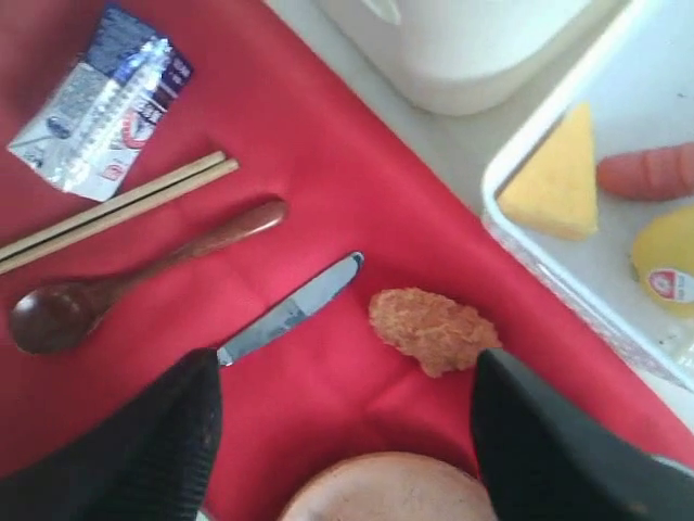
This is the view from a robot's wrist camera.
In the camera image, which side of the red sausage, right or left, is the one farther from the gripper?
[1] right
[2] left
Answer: [1]
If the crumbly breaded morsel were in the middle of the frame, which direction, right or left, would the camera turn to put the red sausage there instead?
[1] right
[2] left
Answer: [1]
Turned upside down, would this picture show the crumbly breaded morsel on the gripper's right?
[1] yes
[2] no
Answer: [2]
